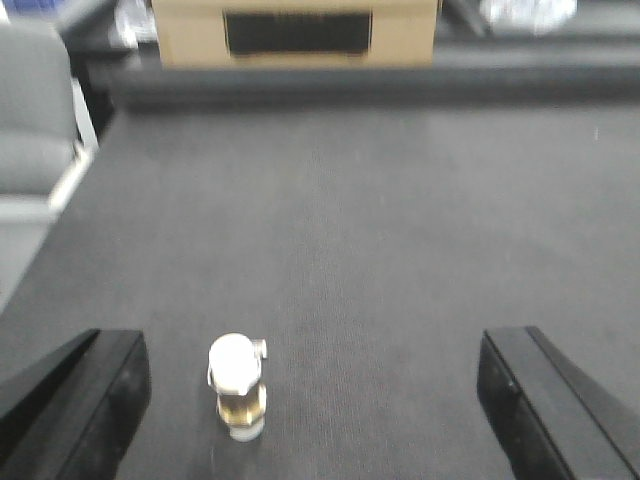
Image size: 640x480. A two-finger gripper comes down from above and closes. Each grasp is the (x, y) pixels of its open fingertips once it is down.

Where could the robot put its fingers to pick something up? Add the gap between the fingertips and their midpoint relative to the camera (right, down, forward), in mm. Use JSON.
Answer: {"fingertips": [[196, 389], [275, 371]], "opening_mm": 61, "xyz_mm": [-56, 126, 385]}

